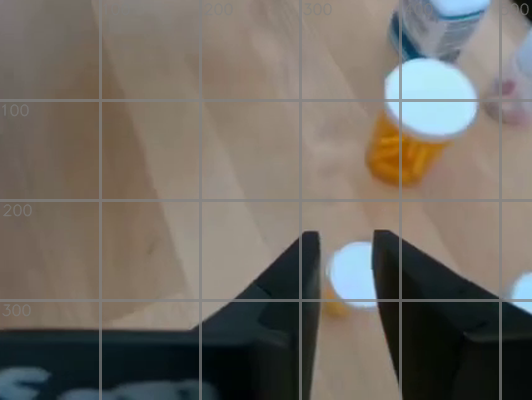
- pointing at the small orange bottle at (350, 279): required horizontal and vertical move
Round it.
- 1cm right / 4cm down
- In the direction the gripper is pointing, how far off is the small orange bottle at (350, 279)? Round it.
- 4cm
